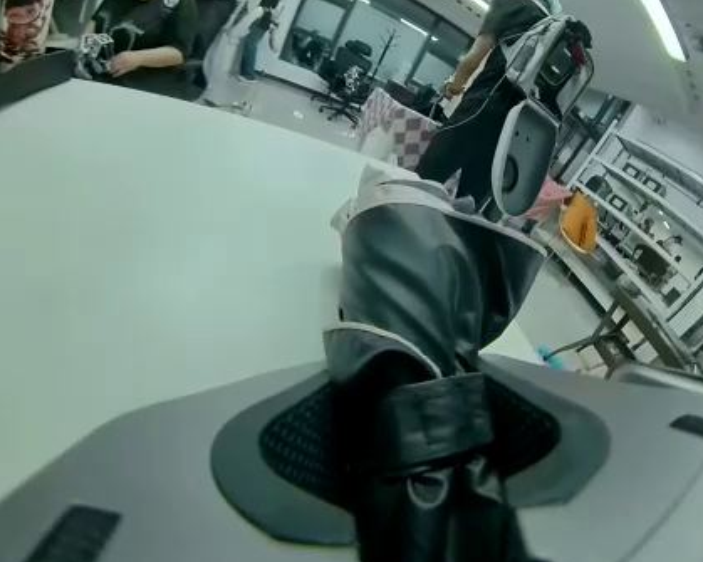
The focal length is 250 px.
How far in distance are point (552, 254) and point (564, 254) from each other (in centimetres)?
20.4

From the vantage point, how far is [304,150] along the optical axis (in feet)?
0.99

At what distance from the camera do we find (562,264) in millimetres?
2434

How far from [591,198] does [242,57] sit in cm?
510.3

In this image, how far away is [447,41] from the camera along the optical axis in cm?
306.5

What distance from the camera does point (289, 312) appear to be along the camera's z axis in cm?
15.5

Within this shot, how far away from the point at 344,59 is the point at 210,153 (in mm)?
4202

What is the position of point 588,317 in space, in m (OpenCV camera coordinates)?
(2.226, 0.472, 1.815)

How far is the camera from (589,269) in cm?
220.7

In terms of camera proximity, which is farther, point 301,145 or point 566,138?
point 566,138

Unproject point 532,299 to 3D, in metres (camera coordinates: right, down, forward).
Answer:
(1.444, 0.205, 1.737)

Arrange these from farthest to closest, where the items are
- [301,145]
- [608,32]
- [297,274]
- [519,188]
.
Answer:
1. [608,32]
2. [519,188]
3. [301,145]
4. [297,274]

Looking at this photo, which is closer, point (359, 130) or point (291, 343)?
point (291, 343)

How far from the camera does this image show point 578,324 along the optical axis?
1.68 metres

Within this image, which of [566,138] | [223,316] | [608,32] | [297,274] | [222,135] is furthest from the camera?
[566,138]

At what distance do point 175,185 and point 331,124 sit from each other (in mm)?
3361

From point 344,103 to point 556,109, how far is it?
3.31m

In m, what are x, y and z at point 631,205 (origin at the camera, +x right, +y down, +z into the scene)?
(3.065, -0.698, 1.657)

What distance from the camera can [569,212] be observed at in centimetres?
185.4

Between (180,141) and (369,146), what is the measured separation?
5.046ft

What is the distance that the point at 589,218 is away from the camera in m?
1.76

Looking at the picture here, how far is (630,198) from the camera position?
1702 mm

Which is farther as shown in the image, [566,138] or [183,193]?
[566,138]
